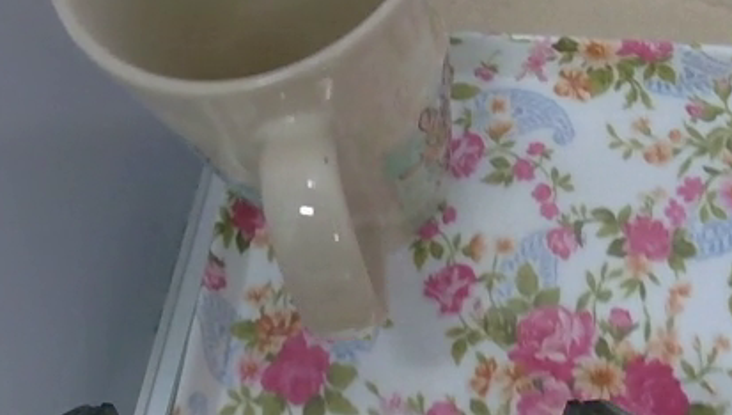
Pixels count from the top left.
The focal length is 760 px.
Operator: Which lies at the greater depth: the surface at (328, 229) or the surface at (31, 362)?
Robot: surface at (31, 362)
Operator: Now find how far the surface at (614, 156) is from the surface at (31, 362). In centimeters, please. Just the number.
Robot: 22.3
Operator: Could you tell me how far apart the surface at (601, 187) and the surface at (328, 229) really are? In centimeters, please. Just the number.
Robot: 14.7
